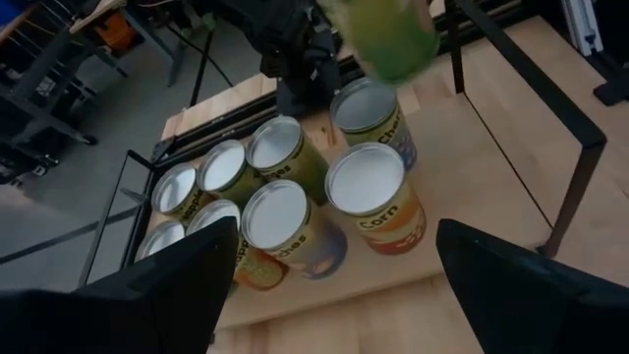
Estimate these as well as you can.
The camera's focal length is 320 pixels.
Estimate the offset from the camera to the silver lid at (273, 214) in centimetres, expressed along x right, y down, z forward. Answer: (-3.9, 3.1, 28.7)
